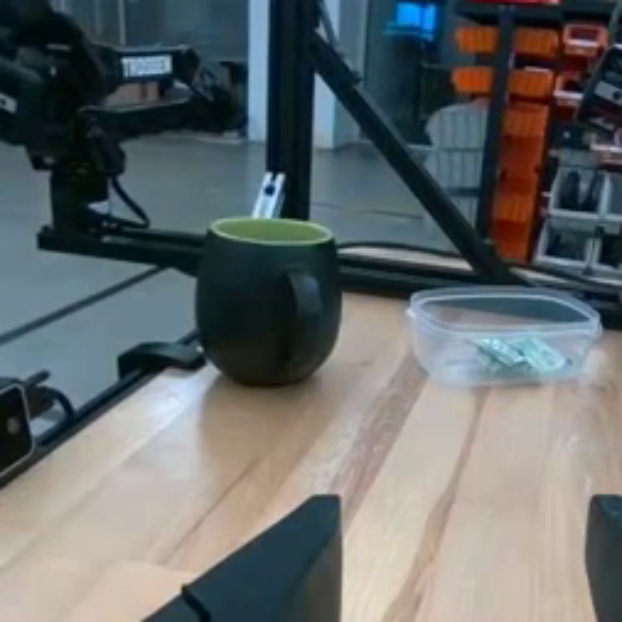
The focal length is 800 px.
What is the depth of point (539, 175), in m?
2.785
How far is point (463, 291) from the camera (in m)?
0.704
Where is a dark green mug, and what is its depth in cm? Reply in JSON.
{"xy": [269, 296], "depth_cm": 51.8}
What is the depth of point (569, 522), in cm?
42.3
